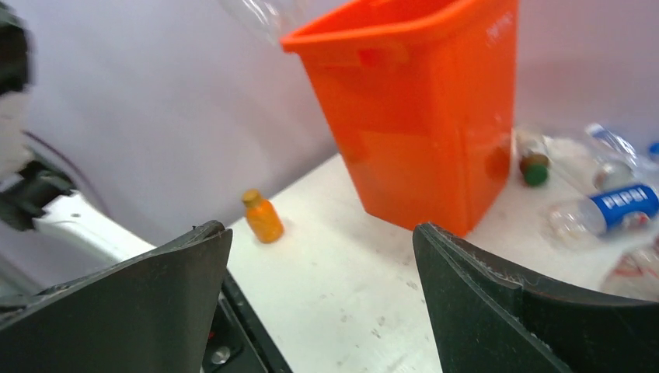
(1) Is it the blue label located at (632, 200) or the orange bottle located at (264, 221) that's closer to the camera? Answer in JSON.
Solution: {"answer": "blue label"}
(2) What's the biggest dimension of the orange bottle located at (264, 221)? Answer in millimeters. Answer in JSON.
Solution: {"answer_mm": 126}
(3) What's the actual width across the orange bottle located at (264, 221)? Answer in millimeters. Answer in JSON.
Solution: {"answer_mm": 62}
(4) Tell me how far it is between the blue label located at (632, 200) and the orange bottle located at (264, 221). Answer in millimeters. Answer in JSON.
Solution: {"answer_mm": 621}
